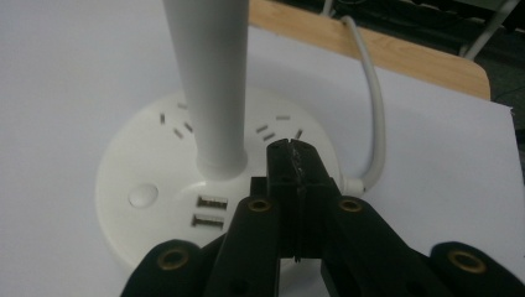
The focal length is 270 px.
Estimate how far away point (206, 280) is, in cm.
5.9
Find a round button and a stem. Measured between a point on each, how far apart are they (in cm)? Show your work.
Round button: at (143, 196), depth: about 11.8 cm
Stem: at (211, 81), depth: about 8.3 cm
Gap across the image: about 5.6 cm
Depth gap = 11.8 - 8.3 = 3.5 cm
Total distance = sqrt(gap across the image^2 + depth gap^2) = sqrt(5.6^2 + 3.5^2) = 6.6 cm
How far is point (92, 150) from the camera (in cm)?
16.4
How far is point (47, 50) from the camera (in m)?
0.22
